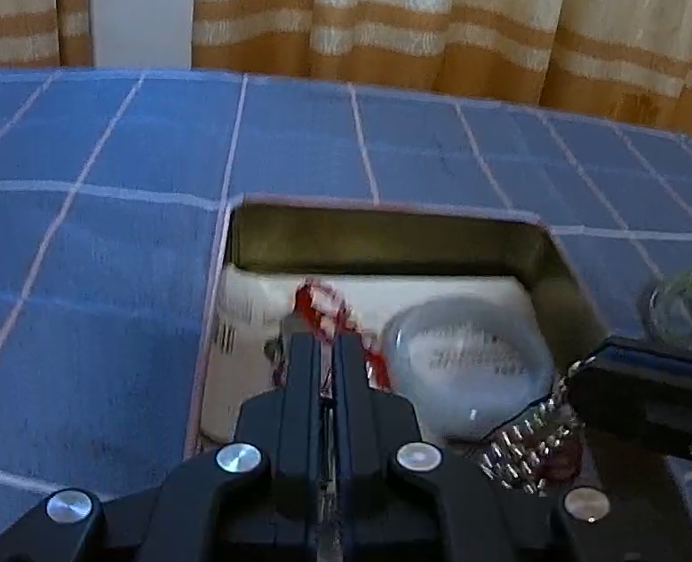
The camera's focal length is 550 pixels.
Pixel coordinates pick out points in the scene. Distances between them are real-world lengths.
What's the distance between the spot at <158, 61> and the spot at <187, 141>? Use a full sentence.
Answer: The 3D distance between the spot at <158, 61> and the spot at <187, 141> comes to 21.8 in.
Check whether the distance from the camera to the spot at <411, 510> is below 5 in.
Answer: yes
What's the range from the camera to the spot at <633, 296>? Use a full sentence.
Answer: The estimated depth of the spot at <633, 296> from the camera is 11.3 in.
